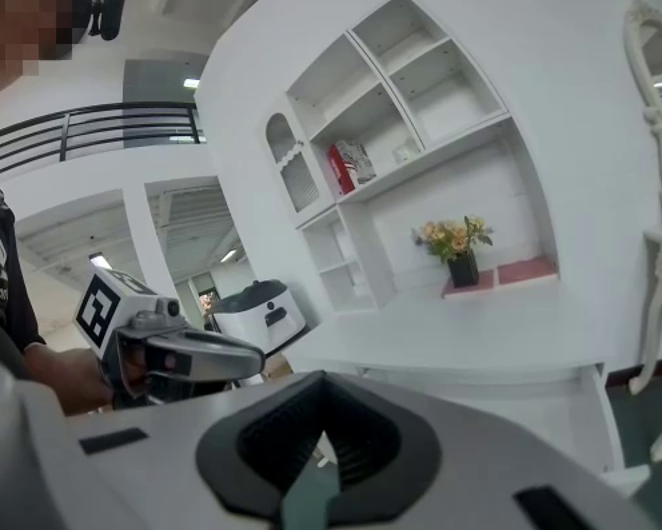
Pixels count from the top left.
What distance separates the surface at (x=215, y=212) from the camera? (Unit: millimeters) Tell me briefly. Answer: The z-distance from the camera to the surface at (x=215, y=212) is 3097 millimeters.
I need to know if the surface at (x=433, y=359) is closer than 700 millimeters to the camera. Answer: Yes.
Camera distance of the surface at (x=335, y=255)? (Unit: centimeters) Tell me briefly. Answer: The surface at (x=335, y=255) appears at a camera distance of 119.0 centimeters.
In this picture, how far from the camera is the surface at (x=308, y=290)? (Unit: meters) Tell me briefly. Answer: In camera coordinates, the surface at (x=308, y=290) has a depth of 1.536 meters.
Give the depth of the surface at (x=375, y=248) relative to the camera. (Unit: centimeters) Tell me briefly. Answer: The distance from the camera to the surface at (x=375, y=248) is 99.0 centimeters.
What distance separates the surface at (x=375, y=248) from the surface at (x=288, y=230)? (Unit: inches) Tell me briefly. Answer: A string stretched from the surface at (x=375, y=248) to the surface at (x=288, y=230) would measure 29.2 inches.
